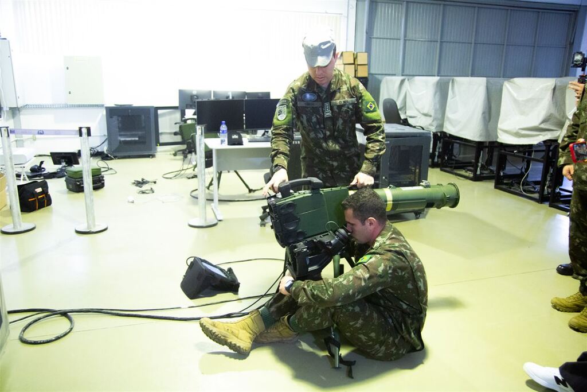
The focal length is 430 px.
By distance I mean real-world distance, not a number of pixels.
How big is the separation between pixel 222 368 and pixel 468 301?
1.56 meters

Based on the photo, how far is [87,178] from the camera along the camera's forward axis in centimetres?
356

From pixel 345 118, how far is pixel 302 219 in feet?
3.15

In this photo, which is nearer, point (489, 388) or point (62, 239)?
point (489, 388)

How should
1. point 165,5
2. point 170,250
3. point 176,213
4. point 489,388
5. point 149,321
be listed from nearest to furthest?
point 489,388, point 149,321, point 170,250, point 176,213, point 165,5

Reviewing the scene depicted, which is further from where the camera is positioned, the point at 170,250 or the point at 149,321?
the point at 170,250

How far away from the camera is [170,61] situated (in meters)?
7.42

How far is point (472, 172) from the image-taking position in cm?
630

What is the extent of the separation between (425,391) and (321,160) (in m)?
1.42

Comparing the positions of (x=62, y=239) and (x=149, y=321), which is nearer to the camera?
(x=149, y=321)

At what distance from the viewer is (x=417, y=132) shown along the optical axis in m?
4.30

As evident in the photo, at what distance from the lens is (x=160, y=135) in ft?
25.5

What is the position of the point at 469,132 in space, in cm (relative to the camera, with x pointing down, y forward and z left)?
(-88, 593, -244)

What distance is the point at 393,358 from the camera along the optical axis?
200 centimetres

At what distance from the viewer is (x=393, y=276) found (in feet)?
5.84

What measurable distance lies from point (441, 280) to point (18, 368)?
2.49m

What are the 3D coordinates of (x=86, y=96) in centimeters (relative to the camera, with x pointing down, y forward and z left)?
(-162, 699, 338)

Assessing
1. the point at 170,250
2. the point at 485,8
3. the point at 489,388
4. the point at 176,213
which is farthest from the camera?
the point at 485,8

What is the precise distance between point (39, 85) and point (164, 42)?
83.7 inches

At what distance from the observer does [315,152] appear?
2697 millimetres

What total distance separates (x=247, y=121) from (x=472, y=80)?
129 inches

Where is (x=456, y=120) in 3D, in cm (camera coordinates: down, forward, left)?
(-109, 619, -235)

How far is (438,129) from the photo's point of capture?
6.54 meters
